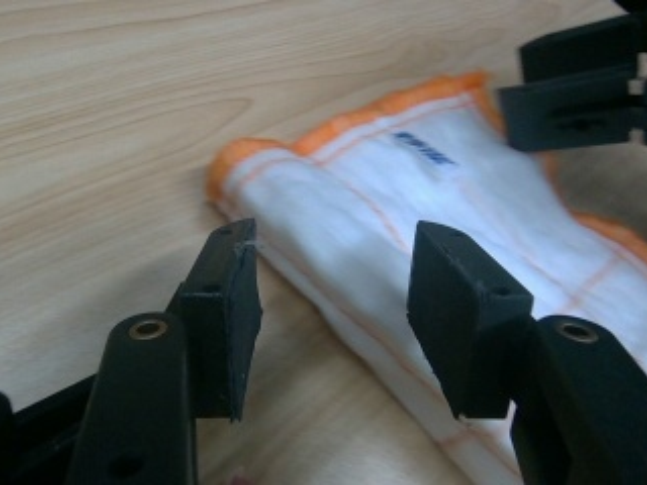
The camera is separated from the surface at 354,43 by 20.1 centimeters.
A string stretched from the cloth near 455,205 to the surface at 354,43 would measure 9.5 centimeters.
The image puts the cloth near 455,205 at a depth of 15.7 centimeters.
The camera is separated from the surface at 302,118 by 16.8 centimeters.
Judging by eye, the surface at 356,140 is 15.6 centimeters from the camera.
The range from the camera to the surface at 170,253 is 12.6 centimeters.
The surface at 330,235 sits 11.6 centimeters from the camera.
